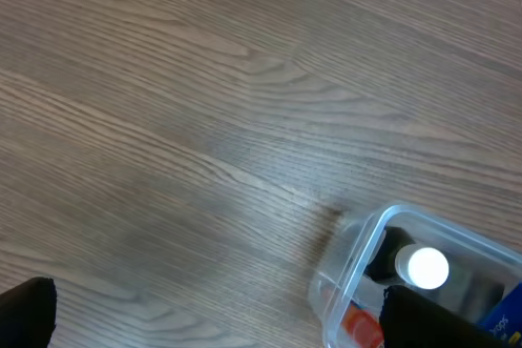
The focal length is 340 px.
Input: which way to nudge the arm for the container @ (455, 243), left or right
Output: right
Input: How much reach is still needed along the approach axis to get level with the container? I need it in metres. Digits only.
Output: 0.221
